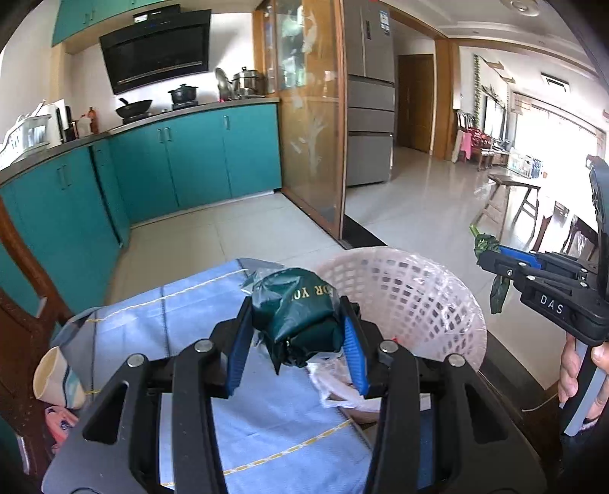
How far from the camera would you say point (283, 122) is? Roughly 1563 millimetres.
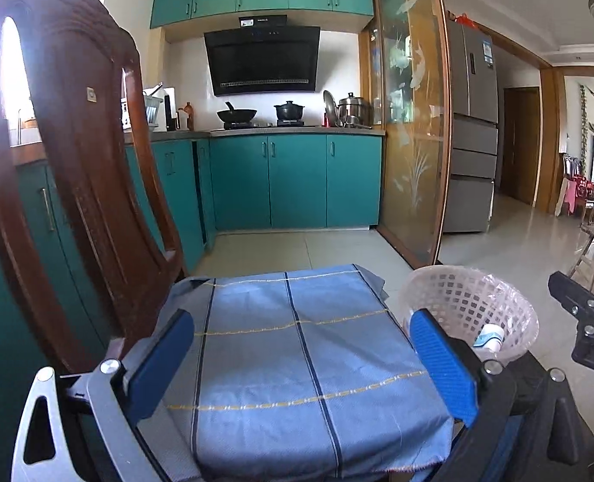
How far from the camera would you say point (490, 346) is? Roughly 365 millimetres.
